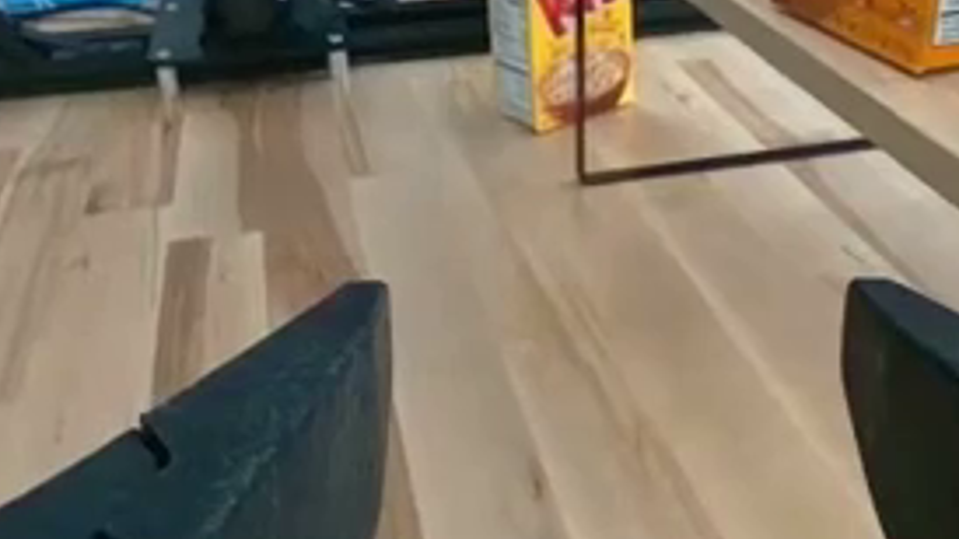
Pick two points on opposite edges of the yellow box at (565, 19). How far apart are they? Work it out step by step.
True size ≈ 8.0 cm
Endpoints: (491, 19), (631, 19)
Size in the image = 631 − 491 = 140 px
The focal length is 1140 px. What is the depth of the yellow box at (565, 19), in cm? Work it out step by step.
Distance = focal length × true size ÷ size in the image = 1140 × 8.0 ÷ 140 = 65.1 cm
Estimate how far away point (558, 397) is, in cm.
41.7
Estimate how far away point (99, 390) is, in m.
0.425
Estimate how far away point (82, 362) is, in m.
0.442
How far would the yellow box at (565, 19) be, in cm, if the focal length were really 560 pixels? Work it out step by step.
Distance = focal length × true size ÷ size in the image = 560 × 8.0 ÷ 140 = 32.0 cm
